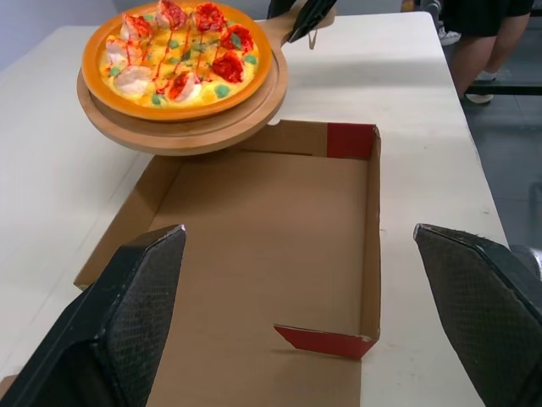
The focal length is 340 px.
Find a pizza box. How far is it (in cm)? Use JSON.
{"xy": [277, 211], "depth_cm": 31.0}
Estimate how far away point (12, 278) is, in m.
0.310
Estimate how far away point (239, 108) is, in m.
0.275
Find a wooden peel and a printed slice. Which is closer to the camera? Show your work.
Wooden peel: at (213, 133), depth ≈ 26.9 cm
Printed slice: at (172, 17), depth ≈ 30.8 cm
Compare the depths: 26.9 < 30.8
Answer: wooden peel
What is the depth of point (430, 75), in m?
0.447
